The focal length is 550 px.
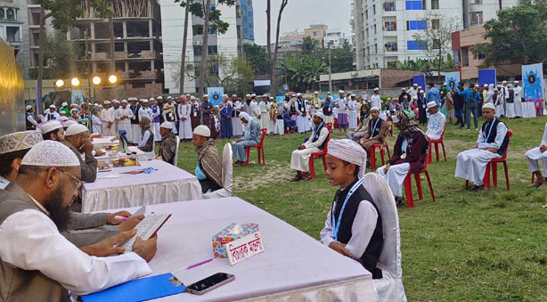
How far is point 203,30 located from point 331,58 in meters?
41.7

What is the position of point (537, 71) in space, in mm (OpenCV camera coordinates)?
(10293, -3087, 21620)

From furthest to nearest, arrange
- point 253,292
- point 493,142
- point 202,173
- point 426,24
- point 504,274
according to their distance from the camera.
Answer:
1. point 426,24
2. point 493,142
3. point 202,173
4. point 504,274
5. point 253,292

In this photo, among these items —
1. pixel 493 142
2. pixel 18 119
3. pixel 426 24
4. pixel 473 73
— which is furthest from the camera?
pixel 426 24

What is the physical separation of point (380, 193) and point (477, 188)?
5.35 metres

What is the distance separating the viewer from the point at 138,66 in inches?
1934

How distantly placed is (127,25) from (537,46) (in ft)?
108

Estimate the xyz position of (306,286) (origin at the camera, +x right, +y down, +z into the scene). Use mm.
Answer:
(135, 563, 2270)

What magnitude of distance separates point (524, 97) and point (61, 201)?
2298cm

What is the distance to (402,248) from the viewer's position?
5.33 metres

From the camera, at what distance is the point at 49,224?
6.65ft

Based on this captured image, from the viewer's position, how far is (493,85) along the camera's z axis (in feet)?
73.9

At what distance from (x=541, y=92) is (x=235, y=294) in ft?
74.5

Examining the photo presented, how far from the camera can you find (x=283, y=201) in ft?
26.7

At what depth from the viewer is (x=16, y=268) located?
6.53ft

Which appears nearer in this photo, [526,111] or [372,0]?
[526,111]

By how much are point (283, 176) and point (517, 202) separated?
461 cm

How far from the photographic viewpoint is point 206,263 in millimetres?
2580

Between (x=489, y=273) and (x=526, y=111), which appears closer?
(x=489, y=273)

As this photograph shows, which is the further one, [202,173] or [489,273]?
[202,173]

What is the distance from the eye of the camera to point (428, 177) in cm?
751

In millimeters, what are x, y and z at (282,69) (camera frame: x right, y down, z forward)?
(974, -8509, 57702)

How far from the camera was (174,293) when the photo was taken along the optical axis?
2195mm
